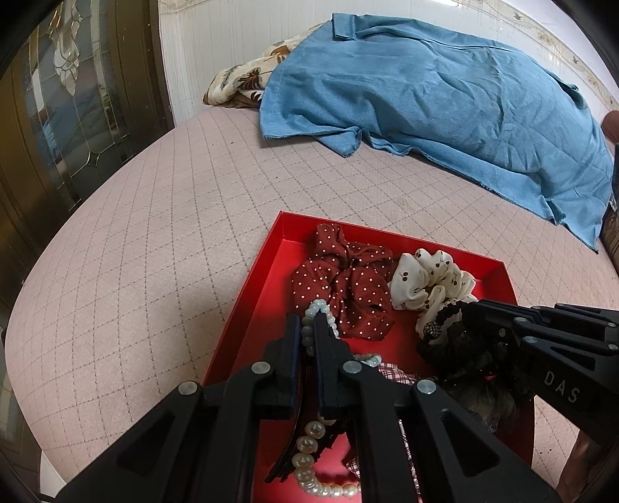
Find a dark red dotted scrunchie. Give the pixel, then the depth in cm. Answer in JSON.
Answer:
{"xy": [348, 286], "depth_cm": 17.1}

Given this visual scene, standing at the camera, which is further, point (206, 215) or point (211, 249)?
point (206, 215)

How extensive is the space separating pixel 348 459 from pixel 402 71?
59.4cm

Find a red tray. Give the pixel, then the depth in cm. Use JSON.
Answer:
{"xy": [248, 306], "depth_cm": 16.3}

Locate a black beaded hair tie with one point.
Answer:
(437, 329)

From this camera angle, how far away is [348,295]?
0.170m

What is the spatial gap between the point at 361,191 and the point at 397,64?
36.1 centimetres

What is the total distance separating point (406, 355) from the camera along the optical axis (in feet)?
0.514

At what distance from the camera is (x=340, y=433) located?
10.8cm

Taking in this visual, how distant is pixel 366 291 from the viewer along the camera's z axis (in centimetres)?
16.3

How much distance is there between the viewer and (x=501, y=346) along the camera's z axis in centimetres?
10.0

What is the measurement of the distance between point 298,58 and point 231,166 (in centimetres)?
35.2

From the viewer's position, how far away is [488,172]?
0.352 m

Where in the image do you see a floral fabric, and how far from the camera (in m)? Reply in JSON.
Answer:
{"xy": [248, 81], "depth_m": 0.434}

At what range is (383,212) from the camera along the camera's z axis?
0.894 ft

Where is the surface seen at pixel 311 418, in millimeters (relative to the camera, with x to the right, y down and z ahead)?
(2, 78, 99)

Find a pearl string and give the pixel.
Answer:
(310, 457)

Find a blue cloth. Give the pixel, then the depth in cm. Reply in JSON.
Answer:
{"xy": [445, 101], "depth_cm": 31.7}

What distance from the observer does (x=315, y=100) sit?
1.268ft

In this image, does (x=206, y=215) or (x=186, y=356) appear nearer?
(x=186, y=356)

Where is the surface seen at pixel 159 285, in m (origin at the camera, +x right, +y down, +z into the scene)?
(-0.139, 0.024, 0.192)

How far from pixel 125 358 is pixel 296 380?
164mm

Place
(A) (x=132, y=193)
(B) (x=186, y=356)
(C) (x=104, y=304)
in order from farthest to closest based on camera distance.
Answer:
(A) (x=132, y=193)
(C) (x=104, y=304)
(B) (x=186, y=356)
